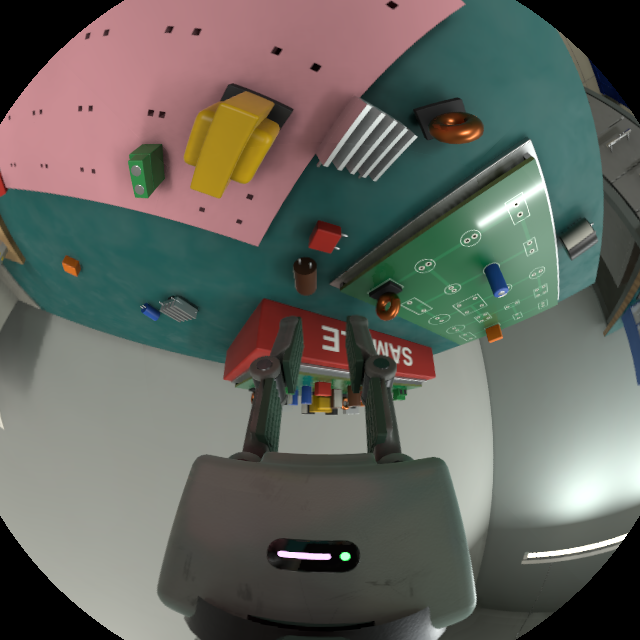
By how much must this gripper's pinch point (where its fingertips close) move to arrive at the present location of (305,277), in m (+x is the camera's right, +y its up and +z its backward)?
(-0.012, 0.043, -0.013)

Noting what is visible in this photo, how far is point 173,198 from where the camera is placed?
0.289ft

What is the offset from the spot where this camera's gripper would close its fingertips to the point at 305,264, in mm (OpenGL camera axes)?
(-12, 53, -14)

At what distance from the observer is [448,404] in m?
0.849

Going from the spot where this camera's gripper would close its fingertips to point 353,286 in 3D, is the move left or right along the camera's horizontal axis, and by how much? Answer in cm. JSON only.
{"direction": "right", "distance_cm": 2.2}

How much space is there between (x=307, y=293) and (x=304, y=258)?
1.06 inches

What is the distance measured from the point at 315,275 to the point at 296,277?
13mm

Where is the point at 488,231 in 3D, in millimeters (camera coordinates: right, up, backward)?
(103, 54, -104)

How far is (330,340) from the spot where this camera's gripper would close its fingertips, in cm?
8.8

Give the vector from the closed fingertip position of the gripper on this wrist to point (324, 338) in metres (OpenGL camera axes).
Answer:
(0.002, -0.003, -0.084)

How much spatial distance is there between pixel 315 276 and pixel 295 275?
0.046ft

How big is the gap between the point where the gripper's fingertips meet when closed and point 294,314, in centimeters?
8.3

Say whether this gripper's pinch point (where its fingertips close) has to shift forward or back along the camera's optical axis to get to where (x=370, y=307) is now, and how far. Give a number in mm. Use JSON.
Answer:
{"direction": "forward", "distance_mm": 81}

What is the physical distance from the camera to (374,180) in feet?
0.290

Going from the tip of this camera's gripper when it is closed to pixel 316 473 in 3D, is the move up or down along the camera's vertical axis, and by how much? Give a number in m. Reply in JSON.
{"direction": "down", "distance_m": 0.022}

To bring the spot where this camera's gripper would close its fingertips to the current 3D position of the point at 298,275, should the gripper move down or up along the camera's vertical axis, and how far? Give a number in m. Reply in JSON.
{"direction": "up", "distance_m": 0.045}

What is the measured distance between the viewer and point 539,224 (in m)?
0.087

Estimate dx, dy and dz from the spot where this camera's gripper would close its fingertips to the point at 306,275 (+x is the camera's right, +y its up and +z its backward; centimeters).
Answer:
(-1.1, 4.4, -1.1)

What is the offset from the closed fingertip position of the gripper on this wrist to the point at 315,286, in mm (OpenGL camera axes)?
(-6, 40, -30)

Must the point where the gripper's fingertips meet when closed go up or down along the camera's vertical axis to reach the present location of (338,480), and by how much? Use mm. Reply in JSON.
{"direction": "down", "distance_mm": 23}
